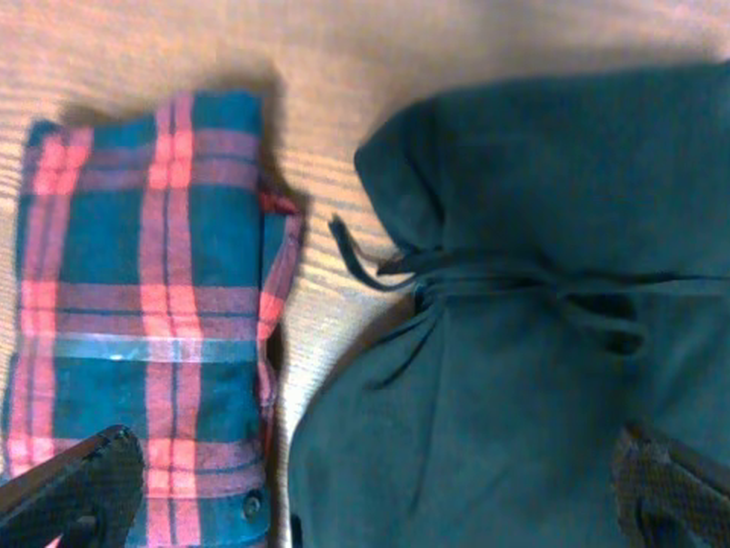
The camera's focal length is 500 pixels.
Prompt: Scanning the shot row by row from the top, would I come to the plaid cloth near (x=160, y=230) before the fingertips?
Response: yes

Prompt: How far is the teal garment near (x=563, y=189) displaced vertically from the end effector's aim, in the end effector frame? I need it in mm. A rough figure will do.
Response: up 4

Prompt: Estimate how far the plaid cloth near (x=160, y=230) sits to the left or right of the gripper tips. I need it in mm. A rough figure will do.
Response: left 104

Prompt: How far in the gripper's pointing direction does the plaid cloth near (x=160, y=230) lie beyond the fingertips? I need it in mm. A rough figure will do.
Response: 166

